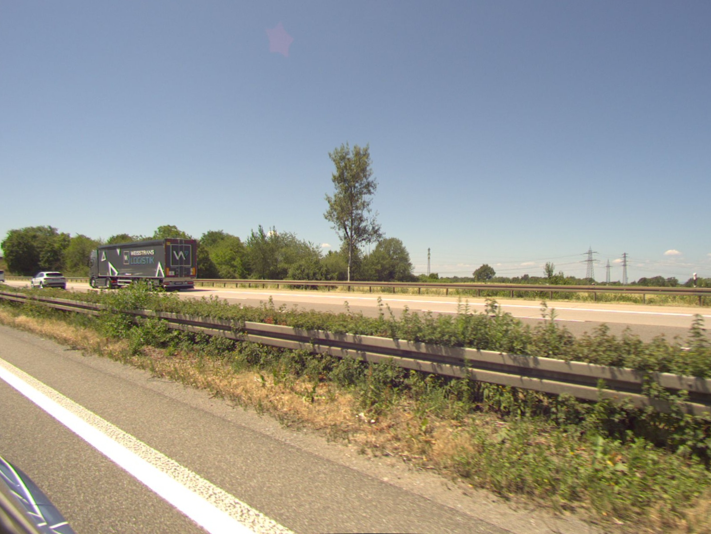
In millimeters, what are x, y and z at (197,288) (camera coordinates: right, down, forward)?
(-11861, 1532, 33853)

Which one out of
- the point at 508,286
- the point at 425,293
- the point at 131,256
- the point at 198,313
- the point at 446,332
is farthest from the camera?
the point at 131,256

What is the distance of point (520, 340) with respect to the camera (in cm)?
990

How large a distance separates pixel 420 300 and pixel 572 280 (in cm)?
822

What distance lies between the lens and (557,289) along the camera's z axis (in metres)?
21.1

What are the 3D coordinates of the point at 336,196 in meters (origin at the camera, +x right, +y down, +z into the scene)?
(-1.58, -5.83, 37.44)

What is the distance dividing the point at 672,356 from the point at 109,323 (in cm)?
1006

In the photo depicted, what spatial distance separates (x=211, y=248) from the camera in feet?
113

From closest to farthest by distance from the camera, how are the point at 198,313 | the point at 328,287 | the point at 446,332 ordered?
the point at 198,313, the point at 446,332, the point at 328,287

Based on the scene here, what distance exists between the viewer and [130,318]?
9.75 metres

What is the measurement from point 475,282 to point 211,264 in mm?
19910

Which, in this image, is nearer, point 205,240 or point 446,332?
point 446,332

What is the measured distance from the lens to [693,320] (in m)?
12.5

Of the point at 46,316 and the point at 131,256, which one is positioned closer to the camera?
the point at 46,316

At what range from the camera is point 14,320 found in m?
14.0

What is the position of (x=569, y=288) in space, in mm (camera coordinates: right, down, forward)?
(10210, 995, 20665)

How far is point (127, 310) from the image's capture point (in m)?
9.72

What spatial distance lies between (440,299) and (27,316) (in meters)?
17.6

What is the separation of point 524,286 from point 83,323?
18700mm

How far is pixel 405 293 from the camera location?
29935mm

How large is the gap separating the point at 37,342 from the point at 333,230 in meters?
25.7

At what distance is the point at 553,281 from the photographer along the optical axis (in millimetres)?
23804

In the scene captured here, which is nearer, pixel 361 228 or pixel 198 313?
pixel 198 313
